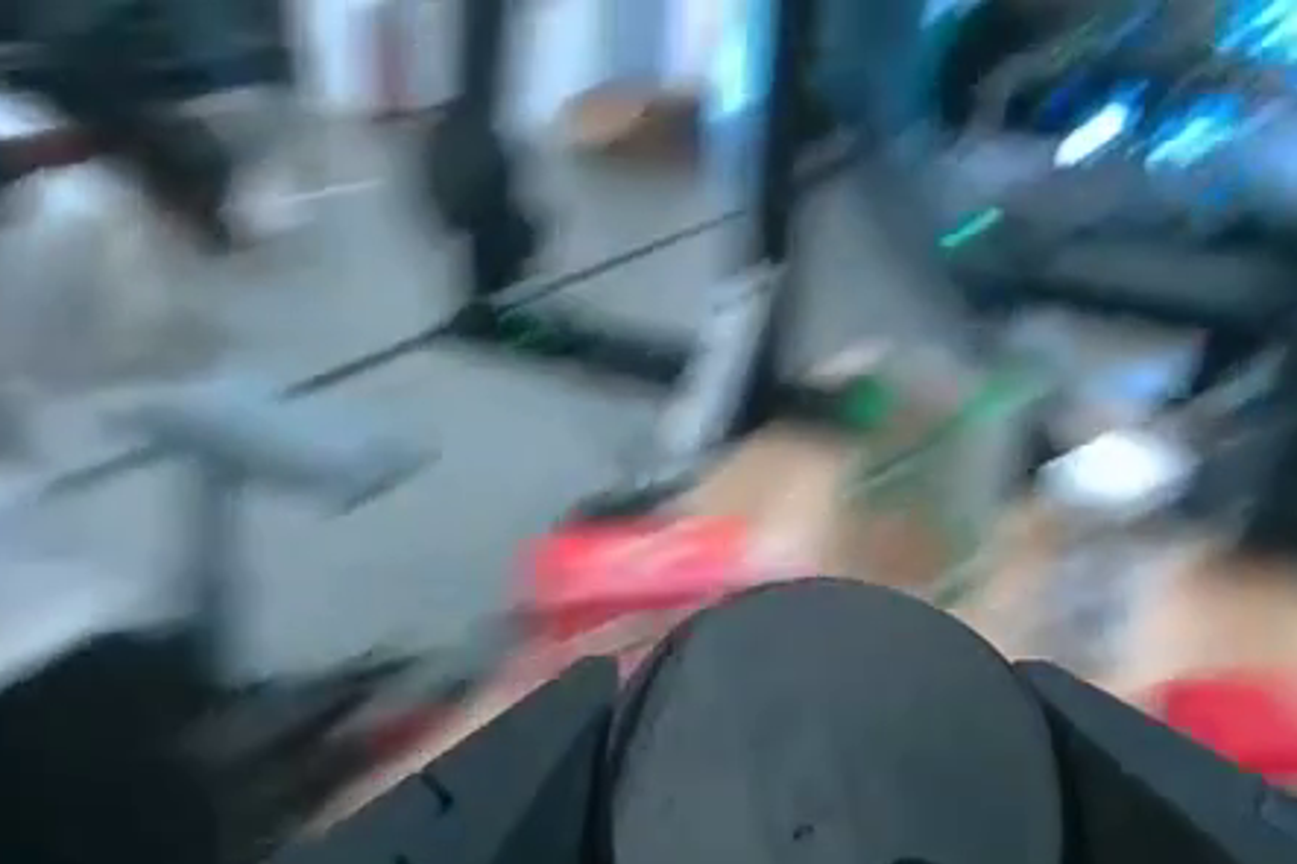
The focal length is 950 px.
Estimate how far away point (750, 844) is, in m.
0.08
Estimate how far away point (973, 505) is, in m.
0.48
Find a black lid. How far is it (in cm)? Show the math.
Pixel: (832, 806)
Endpoints: (601, 817), (1061, 817)
Size in pixels = 1061 - 601 = 460 px
Physical size ≈ 4.0 cm
Depth = focal length × physical size / size in pixels = 950 × 4.0 / 460 = 8.3 cm
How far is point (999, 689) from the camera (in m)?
0.09
